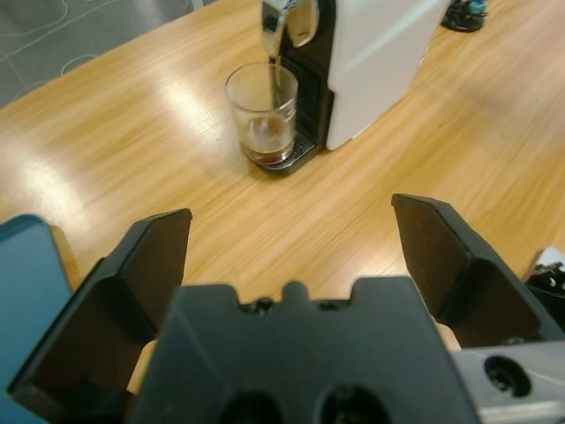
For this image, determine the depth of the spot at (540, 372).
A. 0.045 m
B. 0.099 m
A
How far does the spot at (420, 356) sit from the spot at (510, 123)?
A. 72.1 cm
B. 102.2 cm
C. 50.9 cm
C
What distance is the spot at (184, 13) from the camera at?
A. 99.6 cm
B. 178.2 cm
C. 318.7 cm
B
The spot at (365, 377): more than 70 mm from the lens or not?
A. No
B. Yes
A
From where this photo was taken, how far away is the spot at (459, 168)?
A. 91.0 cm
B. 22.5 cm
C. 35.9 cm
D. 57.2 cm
C
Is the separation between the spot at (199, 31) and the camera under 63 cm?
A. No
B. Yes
B
